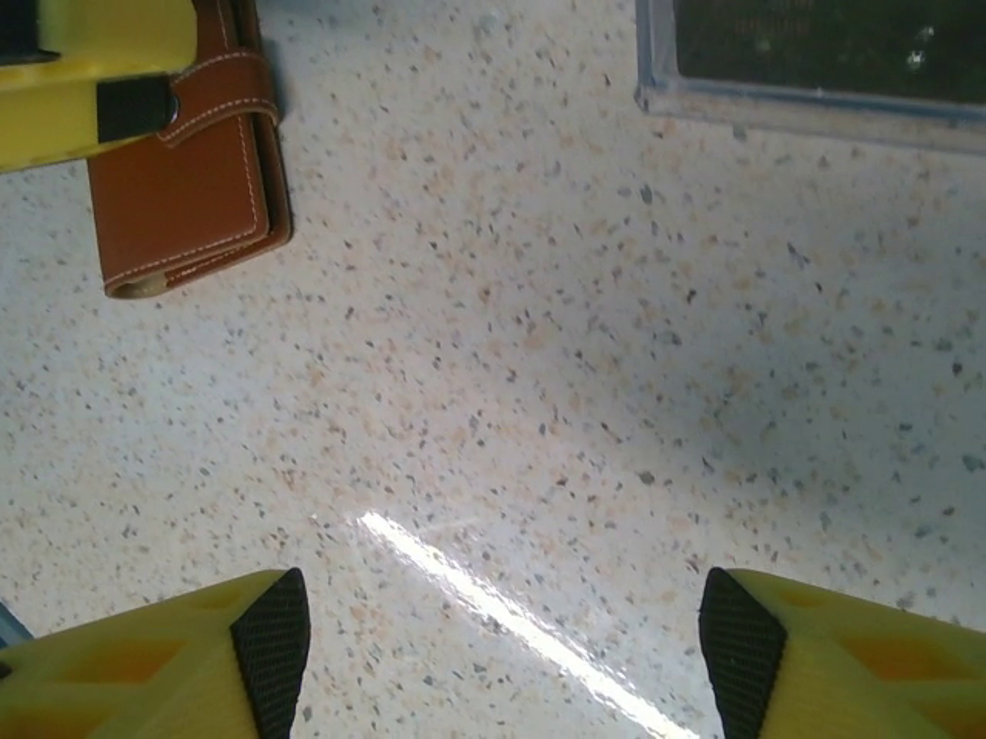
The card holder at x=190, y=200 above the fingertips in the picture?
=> Yes.
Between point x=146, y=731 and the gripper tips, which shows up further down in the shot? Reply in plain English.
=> Point x=146, y=731 is further down in the shot.
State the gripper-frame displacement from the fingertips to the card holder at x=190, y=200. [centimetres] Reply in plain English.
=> Travel 10.4 cm to the left, 3.6 cm up and 13.7 cm forward.
